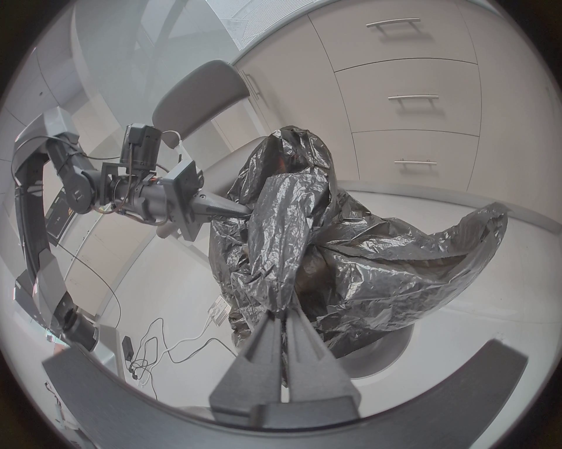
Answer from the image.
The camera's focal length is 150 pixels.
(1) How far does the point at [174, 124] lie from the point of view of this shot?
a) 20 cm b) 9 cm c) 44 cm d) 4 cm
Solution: c
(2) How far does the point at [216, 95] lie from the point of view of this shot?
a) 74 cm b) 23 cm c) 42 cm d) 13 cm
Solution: c
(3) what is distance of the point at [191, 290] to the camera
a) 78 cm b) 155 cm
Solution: a
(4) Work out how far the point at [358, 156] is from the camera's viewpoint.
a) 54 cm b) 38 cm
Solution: a
